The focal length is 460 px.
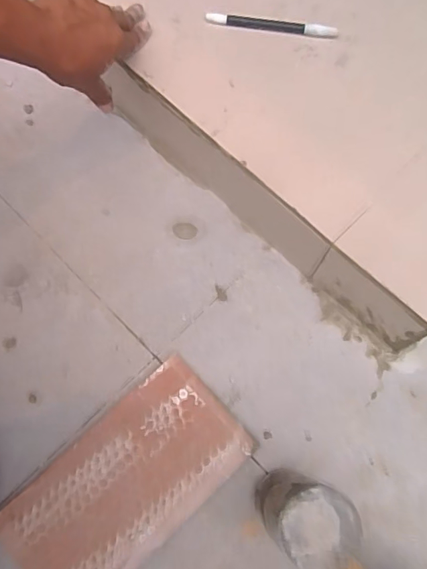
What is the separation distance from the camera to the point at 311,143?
18.82 inches

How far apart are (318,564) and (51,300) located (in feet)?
1.24

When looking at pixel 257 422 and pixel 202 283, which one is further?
pixel 202 283

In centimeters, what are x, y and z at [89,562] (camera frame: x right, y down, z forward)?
(-11.9, 26.8, 43.1)

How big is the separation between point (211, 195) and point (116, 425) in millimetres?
290

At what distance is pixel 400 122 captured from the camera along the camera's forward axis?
0.49 metres

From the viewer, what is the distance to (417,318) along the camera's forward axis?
423 mm

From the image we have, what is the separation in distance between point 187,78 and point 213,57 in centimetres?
4.2

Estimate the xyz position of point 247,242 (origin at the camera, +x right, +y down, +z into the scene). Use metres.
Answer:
(0.040, -0.049, 0.549)

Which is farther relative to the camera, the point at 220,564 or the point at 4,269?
the point at 4,269

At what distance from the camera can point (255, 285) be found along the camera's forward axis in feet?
1.75

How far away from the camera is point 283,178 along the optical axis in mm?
465

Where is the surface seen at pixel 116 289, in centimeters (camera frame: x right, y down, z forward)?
(-11.3, 0.6, 53.2)

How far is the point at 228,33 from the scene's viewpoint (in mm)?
529

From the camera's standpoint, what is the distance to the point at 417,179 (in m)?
0.47

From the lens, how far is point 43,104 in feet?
1.99

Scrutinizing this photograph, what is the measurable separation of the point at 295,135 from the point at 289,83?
6.5 cm

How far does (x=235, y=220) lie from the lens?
1.830ft

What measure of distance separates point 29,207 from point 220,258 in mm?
245

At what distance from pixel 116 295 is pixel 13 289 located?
12.0 centimetres
